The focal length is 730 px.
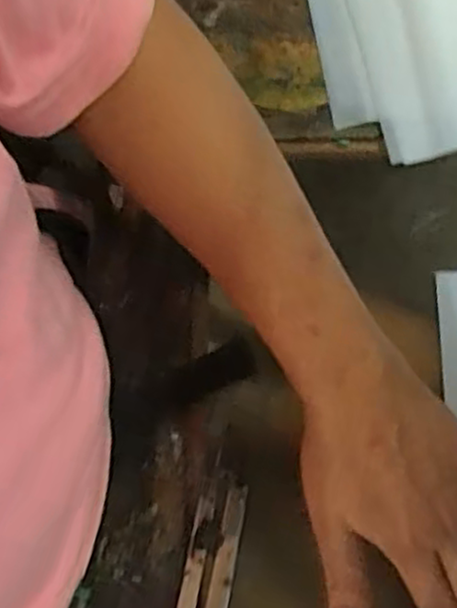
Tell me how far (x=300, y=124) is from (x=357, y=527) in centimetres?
26.8

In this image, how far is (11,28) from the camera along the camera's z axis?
0.315 m

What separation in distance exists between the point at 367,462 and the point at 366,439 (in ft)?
0.040

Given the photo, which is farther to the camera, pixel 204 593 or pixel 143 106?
pixel 204 593

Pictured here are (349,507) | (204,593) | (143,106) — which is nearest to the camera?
(143,106)

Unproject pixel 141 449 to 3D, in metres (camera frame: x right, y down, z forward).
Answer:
(-0.052, 0.089, 0.466)

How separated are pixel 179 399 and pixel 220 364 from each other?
0.109 ft

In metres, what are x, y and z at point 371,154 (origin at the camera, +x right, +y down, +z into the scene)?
(0.098, -0.102, 0.488)

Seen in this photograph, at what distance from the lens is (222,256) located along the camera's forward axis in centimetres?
37.8

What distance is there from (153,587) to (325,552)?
0.112 meters

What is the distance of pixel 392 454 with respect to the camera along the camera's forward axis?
0.378 metres

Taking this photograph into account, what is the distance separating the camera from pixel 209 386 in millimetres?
471

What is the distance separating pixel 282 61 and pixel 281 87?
0.020m

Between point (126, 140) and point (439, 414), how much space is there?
0.217 m

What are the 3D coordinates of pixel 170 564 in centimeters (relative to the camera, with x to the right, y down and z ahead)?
(-3.2, 15.1, 44.4)

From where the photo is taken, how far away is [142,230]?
1.681 ft

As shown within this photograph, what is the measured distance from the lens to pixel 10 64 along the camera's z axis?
326 millimetres

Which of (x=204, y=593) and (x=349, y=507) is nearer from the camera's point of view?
(x=349, y=507)

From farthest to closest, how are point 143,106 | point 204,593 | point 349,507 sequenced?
1. point 204,593
2. point 349,507
3. point 143,106

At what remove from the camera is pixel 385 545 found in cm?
38.8

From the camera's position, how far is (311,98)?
1.655 ft

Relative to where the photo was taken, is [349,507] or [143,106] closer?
[143,106]

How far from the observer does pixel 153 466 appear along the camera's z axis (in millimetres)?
463
